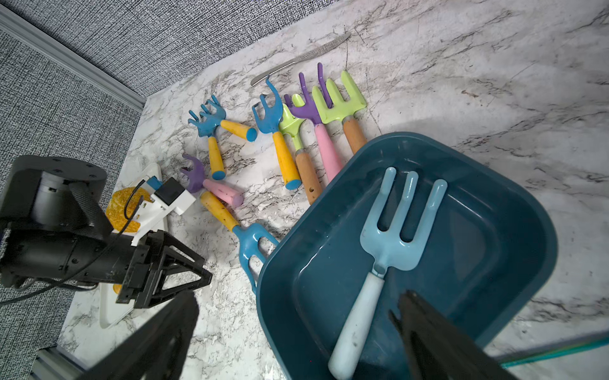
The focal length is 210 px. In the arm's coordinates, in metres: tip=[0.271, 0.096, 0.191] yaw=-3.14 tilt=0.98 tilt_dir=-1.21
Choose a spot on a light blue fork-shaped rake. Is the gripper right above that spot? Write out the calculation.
Light blue fork-shaped rake: pixel (396, 254)
Going straight down, the gripper lands at: (368, 296)
Error right in the image ~ 0.035 m
Error up in the image ~ 0.041 m
Image right, in the arm's axes = (cos(yaw), sin(yaw)) = (cos(-3.14), sin(-3.14)) = (-1.000, -0.002)
Image up, in the arm's axes = (-sin(yaw), cos(yaw)) = (0.002, -1.000)
Move = error right * image right + error up * image up = 0.035 * (-1.000, -0.002) + 0.041 * (0.002, -1.000) = (-0.035, -0.041) m
Goal = tip + move = (0.271, 0.096) + (-0.035, -0.041) = (0.236, 0.055) m
Distance to move = sqrt((-0.035)**2 + (-0.041)**2) = 0.054 m
Lined up (within 0.02 m)? 0.054 >= 0.02, so no
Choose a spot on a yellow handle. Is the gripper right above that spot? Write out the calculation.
Yellow handle: pixel (212, 203)
Going straight down, the gripper lands at: (368, 296)
Error right in the image ~ -0.256 m
Error up in the image ~ 0.136 m
Image right, in the arm's axes = (cos(yaw), sin(yaw)) = (cos(-3.14), sin(-3.14)) = (-1.000, -0.002)
Image up, in the arm's axes = (-sin(yaw), cos(yaw)) = (0.002, -1.000)
Move = error right * image right + error up * image up = -0.256 * (-1.000, -0.002) + 0.136 * (0.002, -1.000) = (0.256, -0.135) m
Goal = tip + move = (0.271, 0.096) + (0.256, -0.135) = (0.527, -0.039) m
Distance to move = sqrt(0.256**2 + (-0.135)**2) = 0.289 m
Lined up (within 0.02 m)? 0.289 >= 0.02, so no
